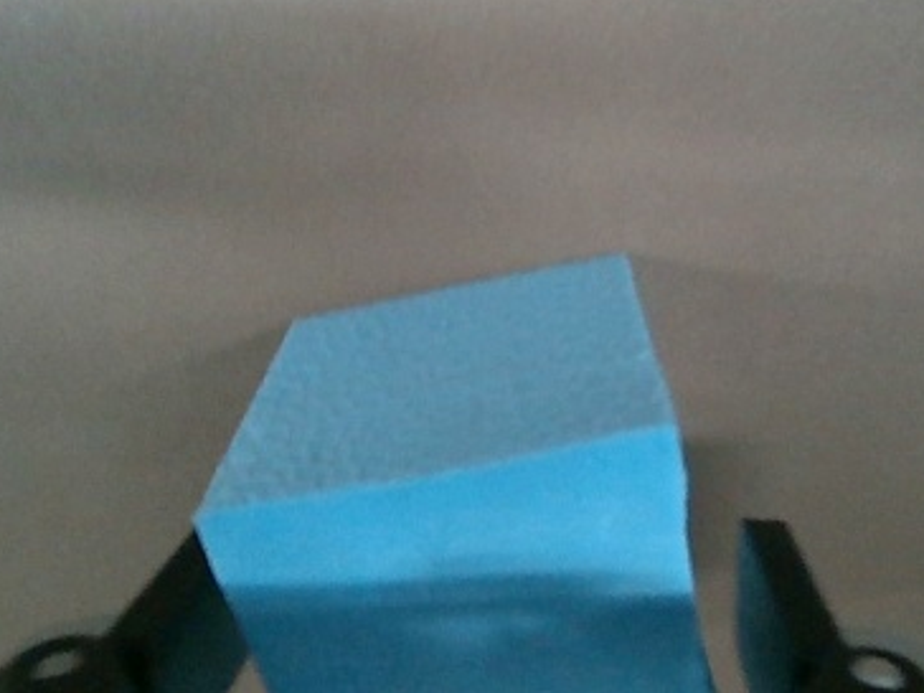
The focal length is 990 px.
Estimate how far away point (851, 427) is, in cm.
17.2
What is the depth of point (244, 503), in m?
0.114
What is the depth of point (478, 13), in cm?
14.7
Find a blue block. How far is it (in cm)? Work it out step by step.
Position in the image: (440, 524)
Endpoints: (236, 616), (684, 526)
Span in pixels = sqrt((684 - 236)^2 + (616 - 526)^2) = 457 px
Actual span ≈ 5.5 cm
Depth = focal length * actual span / span in pixels = 990 * 5.5 / 457 = 11.9 cm
